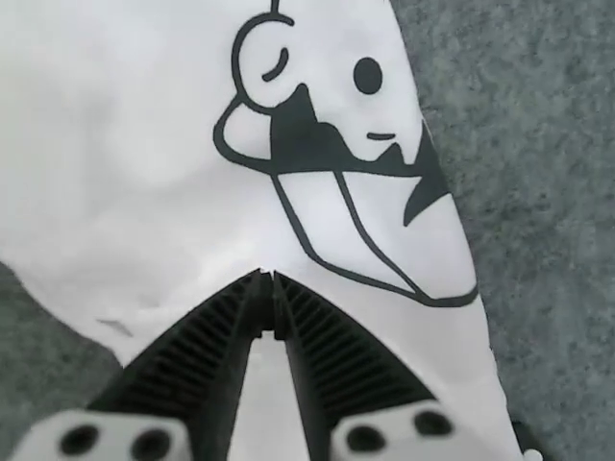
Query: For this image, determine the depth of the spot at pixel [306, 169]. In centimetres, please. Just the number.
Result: 14.6
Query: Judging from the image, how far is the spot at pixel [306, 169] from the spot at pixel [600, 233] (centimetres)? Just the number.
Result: 12.1
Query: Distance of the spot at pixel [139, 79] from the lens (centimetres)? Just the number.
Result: 13.3
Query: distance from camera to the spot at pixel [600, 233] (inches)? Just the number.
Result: 6.8
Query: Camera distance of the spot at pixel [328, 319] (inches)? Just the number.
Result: 4.3
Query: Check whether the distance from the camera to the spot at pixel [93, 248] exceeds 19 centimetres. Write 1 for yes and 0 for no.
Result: 0
